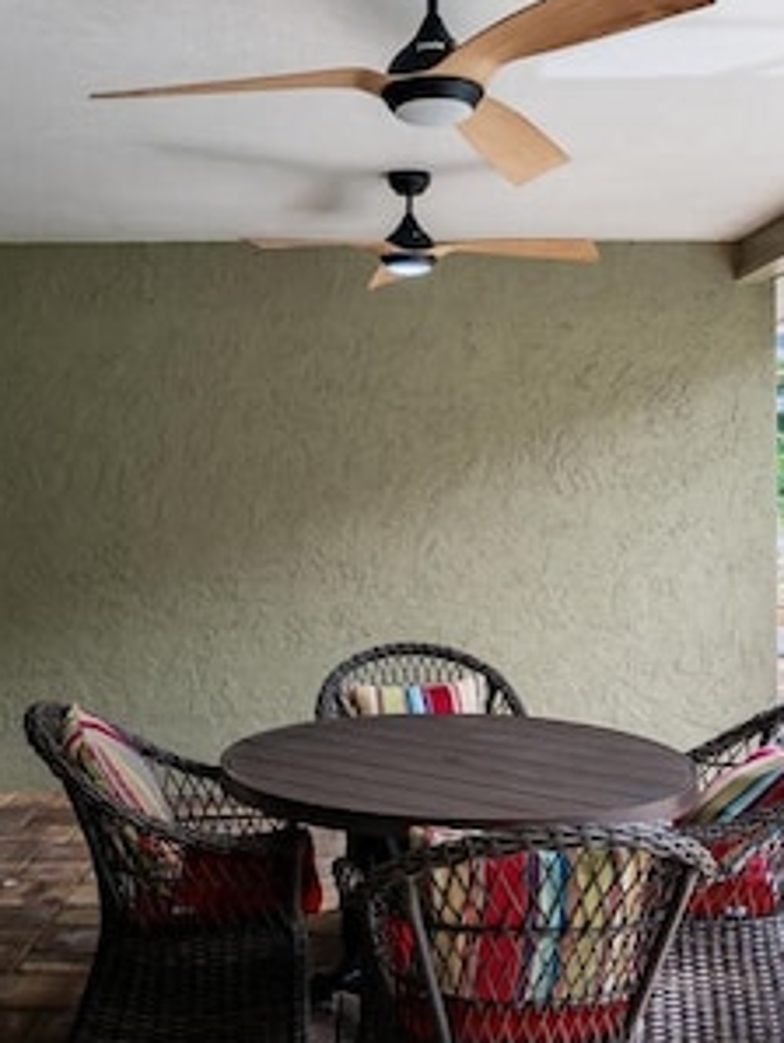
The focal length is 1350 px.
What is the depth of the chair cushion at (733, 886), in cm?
302.7
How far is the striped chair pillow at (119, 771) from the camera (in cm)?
312.3
